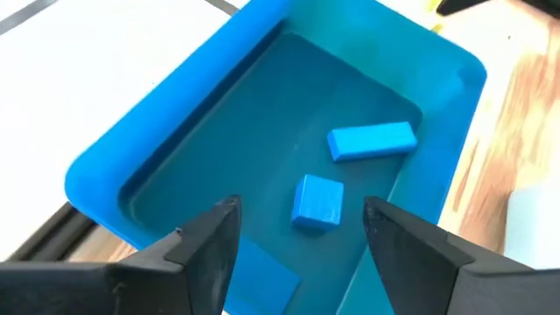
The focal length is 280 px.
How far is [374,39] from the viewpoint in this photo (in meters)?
0.258

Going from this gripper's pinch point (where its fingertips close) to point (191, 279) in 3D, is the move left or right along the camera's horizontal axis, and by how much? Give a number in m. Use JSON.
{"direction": "left", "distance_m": 0.029}

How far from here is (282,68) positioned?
0.272 m

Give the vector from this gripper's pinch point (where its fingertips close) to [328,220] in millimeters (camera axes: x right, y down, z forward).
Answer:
(21, 21, 80)

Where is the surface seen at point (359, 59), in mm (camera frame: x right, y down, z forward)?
(76, -100, 280)

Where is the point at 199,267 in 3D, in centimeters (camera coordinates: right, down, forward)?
(-1.9, 2.4, 6.4)

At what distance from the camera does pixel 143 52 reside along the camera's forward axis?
254 mm

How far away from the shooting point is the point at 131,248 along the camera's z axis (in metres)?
0.193

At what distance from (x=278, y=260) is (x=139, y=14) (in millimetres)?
259

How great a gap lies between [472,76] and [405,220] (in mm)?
209

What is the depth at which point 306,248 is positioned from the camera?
21.0 centimetres

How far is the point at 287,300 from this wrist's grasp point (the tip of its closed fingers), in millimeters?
111

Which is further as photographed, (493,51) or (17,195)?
(493,51)

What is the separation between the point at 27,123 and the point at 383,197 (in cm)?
28.5

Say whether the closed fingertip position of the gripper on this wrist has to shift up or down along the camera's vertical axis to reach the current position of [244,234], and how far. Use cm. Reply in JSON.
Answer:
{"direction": "down", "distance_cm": 3.6}

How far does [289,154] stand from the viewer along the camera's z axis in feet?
0.782

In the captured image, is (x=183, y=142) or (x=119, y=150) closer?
(x=119, y=150)

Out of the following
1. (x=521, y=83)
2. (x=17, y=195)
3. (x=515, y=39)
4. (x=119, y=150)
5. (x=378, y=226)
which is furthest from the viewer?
(x=515, y=39)

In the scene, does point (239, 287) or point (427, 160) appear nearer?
point (239, 287)

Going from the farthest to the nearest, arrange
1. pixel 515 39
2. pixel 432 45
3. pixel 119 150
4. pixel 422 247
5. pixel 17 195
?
1. pixel 515 39
2. pixel 432 45
3. pixel 17 195
4. pixel 119 150
5. pixel 422 247

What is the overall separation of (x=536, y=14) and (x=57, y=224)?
0.582m

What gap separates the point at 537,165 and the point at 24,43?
482mm

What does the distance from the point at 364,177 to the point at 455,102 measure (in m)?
0.103

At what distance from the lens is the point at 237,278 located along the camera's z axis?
183 millimetres

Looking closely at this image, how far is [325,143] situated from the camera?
0.248 m

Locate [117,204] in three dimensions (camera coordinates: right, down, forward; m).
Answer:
(-0.110, 0.030, 0.189)

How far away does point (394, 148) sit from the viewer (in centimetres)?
24.0
